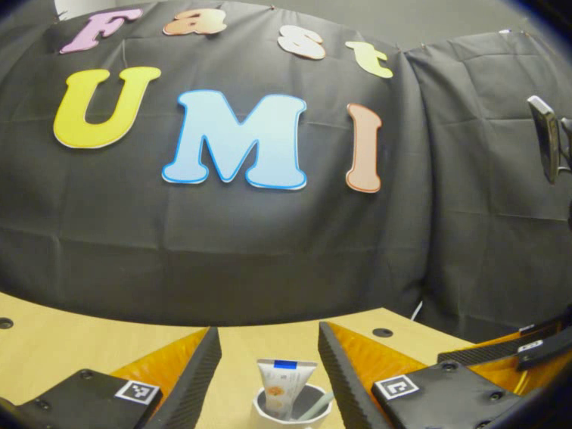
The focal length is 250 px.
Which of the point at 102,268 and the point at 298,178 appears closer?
the point at 102,268

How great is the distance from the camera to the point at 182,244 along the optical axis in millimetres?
600

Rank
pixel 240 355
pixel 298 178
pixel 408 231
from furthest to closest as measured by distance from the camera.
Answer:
1. pixel 408 231
2. pixel 298 178
3. pixel 240 355

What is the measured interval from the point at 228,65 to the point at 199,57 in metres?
0.12

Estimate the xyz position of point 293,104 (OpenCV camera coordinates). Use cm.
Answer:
(3.5, -42.6, 75.2)

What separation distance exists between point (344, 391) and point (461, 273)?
1.04 m

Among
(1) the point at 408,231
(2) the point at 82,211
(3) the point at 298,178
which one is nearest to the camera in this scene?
(2) the point at 82,211

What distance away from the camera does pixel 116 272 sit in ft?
1.70

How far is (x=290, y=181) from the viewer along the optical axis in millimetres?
725

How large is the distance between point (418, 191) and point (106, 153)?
3.781ft

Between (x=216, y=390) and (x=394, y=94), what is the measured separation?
53.20 inches

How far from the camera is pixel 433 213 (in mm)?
952

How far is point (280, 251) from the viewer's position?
700 millimetres

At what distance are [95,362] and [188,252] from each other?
0.41 metres

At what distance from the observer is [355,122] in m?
0.82

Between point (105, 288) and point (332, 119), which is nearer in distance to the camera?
point (105, 288)

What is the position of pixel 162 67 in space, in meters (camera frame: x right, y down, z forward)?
(-0.407, -0.584, 0.607)

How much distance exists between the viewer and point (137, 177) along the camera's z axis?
570 mm

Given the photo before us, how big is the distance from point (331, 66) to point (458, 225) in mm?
925

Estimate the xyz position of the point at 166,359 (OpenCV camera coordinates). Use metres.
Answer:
(-0.055, 0.079, 0.086)

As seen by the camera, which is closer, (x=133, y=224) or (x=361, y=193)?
(x=133, y=224)

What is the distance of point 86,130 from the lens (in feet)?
1.66

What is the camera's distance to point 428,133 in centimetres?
98.4
